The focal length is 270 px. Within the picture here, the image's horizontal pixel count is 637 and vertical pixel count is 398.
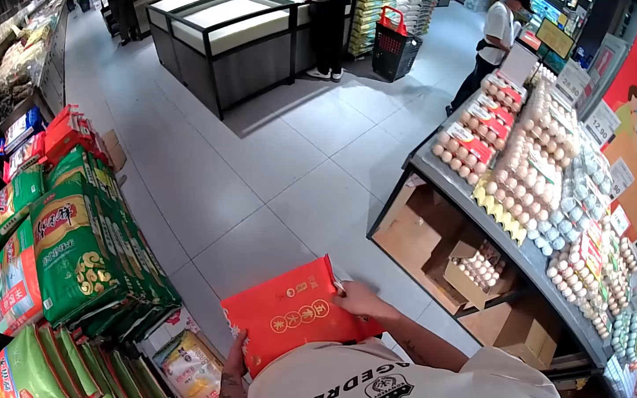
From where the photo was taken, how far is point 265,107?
2.128 meters

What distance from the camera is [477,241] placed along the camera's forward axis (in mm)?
1214

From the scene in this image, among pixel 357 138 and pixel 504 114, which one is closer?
pixel 504 114

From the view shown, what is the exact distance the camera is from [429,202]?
1754mm

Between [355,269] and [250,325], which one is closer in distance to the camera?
[250,325]

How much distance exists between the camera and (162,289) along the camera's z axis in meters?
1.141

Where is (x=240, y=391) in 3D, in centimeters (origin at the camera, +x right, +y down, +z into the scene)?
(-16.9, 43.3, 47.6)

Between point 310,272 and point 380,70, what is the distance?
2454mm

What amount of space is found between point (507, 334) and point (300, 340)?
142.9 centimetres

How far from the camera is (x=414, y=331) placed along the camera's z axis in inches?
17.29

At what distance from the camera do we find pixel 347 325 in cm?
59.2

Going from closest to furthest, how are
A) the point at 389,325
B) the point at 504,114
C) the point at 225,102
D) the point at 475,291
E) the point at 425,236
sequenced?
1. the point at 389,325
2. the point at 504,114
3. the point at 475,291
4. the point at 425,236
5. the point at 225,102

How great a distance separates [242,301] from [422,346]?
46.8cm

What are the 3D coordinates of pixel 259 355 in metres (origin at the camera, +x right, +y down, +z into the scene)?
(-0.142, 0.389, 0.583)

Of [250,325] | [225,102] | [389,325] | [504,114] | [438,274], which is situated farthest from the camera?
[225,102]

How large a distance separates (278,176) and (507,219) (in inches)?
55.20

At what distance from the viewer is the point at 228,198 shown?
5.657 ft

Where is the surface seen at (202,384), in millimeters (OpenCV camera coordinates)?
(-557, 907, 1006)

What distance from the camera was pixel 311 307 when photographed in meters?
0.625

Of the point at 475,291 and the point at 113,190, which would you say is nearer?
the point at 475,291

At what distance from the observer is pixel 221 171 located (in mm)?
1761

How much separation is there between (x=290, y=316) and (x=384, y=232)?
107.1 centimetres

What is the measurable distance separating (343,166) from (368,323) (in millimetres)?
1365
